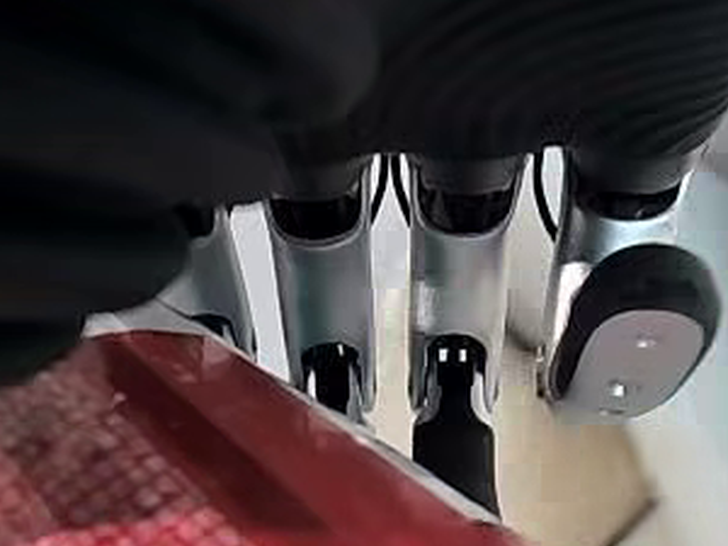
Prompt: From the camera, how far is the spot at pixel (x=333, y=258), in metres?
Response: Around 0.134 m.

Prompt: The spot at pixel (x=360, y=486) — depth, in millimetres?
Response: The camera is 74 mm from the spot at pixel (x=360, y=486).

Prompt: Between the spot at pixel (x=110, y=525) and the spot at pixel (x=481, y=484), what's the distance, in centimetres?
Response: It comes to 8.1 cm.

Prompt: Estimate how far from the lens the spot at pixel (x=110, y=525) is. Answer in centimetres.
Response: Somewhere near 7.1 cm.

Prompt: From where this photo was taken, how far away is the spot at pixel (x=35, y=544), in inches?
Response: Around 2.7 in.

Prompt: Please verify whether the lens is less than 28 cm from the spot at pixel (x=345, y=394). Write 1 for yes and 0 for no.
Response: 1

